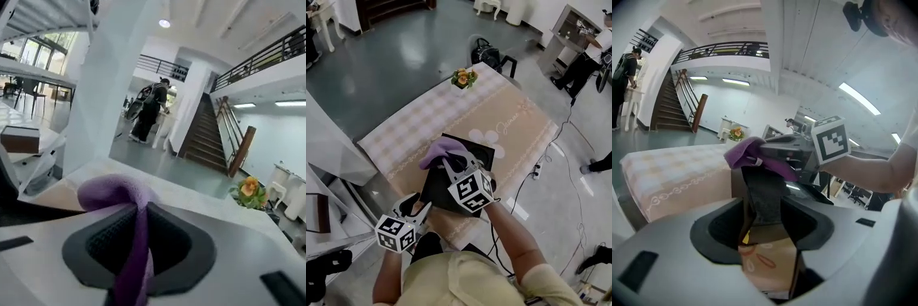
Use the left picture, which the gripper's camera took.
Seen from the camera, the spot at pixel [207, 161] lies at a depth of two hundred seventy-eight centimetres.
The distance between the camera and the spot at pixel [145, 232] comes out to nine centimetres.
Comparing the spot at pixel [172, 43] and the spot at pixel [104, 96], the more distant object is the spot at pixel [172, 43].
